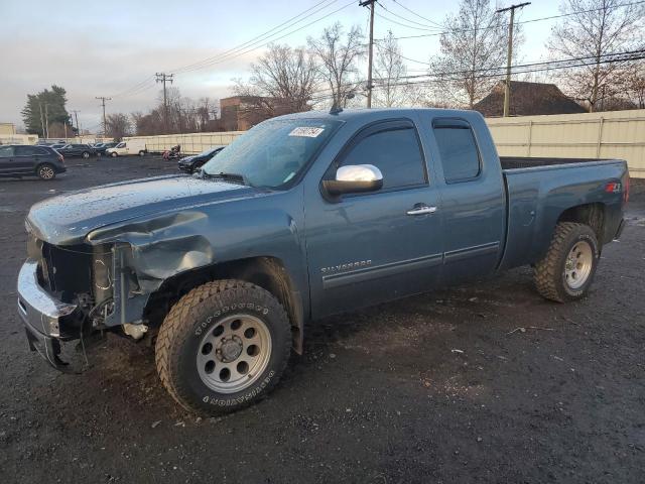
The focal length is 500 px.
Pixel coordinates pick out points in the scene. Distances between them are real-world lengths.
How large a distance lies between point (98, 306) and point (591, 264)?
482 centimetres

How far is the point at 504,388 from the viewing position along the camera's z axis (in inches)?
136

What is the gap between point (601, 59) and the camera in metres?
32.3

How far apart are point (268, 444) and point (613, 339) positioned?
3201mm

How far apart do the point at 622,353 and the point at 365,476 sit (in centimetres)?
267

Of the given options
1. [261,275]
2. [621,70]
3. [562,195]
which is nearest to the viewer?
[261,275]

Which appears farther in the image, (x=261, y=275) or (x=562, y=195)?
(x=562, y=195)

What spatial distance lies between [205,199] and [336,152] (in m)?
1.00

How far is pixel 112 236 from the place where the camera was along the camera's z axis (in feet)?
9.00

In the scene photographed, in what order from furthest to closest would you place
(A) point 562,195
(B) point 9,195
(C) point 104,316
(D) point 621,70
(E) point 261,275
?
(D) point 621,70
(B) point 9,195
(A) point 562,195
(E) point 261,275
(C) point 104,316

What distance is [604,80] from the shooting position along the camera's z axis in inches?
1300

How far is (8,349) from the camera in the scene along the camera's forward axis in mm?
4148

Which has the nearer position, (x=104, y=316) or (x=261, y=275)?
(x=104, y=316)

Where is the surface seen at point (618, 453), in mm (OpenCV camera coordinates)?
(1650, 1178, 2773)

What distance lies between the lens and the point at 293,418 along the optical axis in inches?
123

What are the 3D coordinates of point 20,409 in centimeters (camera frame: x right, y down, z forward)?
(-196, 109, 322)

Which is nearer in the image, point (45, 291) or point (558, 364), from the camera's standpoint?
point (45, 291)

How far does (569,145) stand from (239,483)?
73.3 feet

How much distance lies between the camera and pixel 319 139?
3.59 m

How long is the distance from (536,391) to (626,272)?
12.8 feet

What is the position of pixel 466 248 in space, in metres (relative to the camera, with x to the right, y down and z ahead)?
(1.21, 0.06, 4.19)

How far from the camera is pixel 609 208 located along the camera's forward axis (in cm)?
545

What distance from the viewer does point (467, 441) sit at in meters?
2.88
